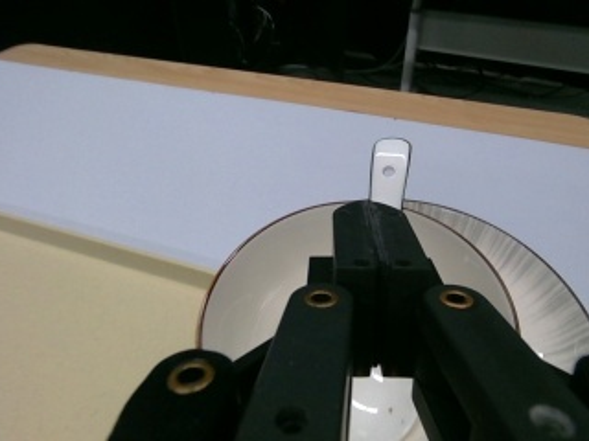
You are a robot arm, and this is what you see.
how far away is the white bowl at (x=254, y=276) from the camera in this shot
~17 cm
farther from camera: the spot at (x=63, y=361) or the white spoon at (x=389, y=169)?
the spot at (x=63, y=361)
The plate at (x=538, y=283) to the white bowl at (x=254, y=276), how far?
~15 cm
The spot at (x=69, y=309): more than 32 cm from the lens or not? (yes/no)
no
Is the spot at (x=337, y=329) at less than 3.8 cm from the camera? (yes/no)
no
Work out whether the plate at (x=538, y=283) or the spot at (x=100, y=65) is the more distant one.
the spot at (x=100, y=65)
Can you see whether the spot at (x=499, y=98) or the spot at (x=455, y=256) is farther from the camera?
the spot at (x=499, y=98)
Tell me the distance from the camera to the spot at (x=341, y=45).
~160 cm
